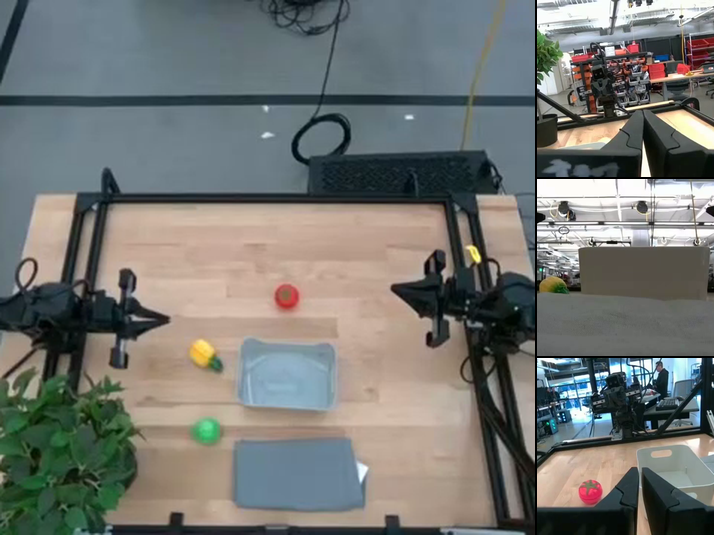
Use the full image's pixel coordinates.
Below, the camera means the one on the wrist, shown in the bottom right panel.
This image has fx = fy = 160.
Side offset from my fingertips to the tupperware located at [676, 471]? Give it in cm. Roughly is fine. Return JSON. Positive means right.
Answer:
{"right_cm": 13}
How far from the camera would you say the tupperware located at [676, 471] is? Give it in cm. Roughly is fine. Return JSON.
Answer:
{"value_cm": 45}
